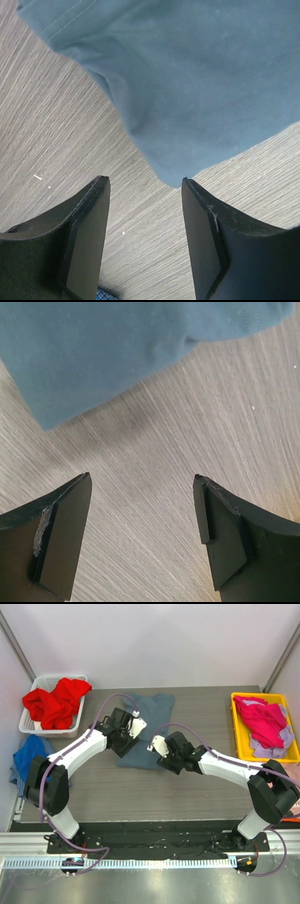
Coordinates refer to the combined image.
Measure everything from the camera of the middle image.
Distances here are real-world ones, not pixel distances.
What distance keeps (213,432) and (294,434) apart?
0.392ft

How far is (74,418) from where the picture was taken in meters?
0.178

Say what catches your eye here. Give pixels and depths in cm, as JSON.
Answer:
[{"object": "shirt", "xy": [109, 352], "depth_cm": 16.7}]

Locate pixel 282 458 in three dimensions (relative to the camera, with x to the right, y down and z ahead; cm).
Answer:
(15.7, 0.8, 29.0)

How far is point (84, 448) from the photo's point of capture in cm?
18.8

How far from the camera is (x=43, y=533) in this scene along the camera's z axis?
0.267ft

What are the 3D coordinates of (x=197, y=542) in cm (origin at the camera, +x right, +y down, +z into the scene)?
(5.4, 10.3, 27.6)

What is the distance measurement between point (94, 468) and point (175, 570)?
0.161 m

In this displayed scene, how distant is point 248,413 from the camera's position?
246 millimetres

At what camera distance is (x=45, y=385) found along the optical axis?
158mm

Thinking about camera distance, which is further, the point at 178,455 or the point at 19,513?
the point at 178,455

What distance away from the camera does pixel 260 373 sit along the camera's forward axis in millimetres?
236

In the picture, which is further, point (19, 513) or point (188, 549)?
point (188, 549)

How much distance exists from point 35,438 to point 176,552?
0.188m

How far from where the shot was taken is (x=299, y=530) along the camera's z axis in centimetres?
6.6

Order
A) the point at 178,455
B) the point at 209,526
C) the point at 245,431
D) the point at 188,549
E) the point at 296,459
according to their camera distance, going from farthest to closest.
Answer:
the point at 296,459 → the point at 188,549 → the point at 245,431 → the point at 178,455 → the point at 209,526

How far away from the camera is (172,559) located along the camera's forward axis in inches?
10.51

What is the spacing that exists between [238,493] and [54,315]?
0.242 metres
